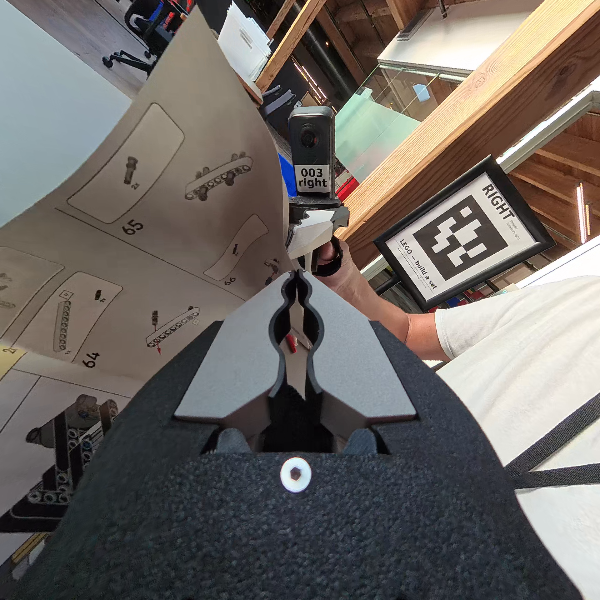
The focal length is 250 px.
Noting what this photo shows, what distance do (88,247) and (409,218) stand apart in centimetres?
68.9

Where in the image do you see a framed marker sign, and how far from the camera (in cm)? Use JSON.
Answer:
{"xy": [461, 233], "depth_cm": 62.3}

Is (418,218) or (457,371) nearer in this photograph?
(457,371)

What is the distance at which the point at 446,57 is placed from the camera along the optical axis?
3.008m

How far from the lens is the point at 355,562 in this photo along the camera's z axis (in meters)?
0.040

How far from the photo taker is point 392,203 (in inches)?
30.22

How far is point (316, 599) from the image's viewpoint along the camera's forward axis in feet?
0.120

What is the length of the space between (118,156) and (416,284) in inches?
27.82

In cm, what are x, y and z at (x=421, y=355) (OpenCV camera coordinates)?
(23.9, 10.8, 49.5)

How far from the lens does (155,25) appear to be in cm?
205.4

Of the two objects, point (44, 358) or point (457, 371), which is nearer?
point (44, 358)

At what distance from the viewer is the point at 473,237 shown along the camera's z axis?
0.614 metres

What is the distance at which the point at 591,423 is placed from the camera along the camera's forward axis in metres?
0.265

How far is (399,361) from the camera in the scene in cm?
8.0

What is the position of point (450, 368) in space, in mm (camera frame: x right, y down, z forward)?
(250, 114, 417)

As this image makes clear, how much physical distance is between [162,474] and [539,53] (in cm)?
99.0

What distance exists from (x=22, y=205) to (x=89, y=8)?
441.9cm

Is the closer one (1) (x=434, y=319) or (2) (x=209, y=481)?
(2) (x=209, y=481)
